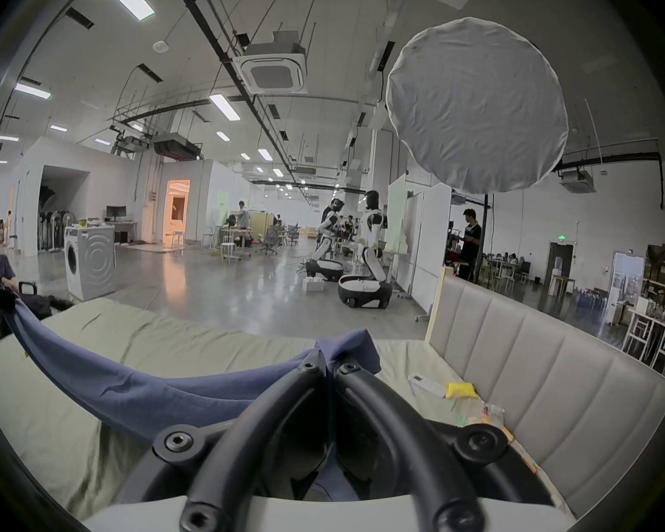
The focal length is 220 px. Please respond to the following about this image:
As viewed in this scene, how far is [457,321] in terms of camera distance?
836 mm

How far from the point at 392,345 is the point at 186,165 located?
7.51m

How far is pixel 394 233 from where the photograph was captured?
2.68 m

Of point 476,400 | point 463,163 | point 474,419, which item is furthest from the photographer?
point 463,163

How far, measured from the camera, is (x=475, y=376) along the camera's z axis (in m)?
0.63

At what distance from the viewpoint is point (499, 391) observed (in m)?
0.48

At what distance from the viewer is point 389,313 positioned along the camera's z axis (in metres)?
2.92

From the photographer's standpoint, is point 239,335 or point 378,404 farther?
point 239,335

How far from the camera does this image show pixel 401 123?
85.2cm

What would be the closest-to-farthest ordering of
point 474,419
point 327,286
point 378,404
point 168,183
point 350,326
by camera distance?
point 378,404, point 474,419, point 350,326, point 327,286, point 168,183

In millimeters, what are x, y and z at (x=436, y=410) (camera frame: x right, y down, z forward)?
(330, 458, 533)

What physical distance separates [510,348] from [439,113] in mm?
961

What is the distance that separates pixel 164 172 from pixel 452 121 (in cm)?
799.7

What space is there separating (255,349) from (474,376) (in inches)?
34.72

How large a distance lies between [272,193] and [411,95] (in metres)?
5.72

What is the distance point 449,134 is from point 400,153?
4.59 metres

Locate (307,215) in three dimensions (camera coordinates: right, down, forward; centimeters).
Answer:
(-70.8, -144.9, 605.2)

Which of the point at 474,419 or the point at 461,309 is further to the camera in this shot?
the point at 461,309

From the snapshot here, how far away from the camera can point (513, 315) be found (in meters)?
0.52

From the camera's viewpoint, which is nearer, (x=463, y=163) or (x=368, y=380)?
(x=368, y=380)

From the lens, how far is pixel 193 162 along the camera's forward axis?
5375 mm

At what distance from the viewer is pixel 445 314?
0.95 m

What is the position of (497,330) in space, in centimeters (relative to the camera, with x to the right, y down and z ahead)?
(56.3, 22.4, 57.5)
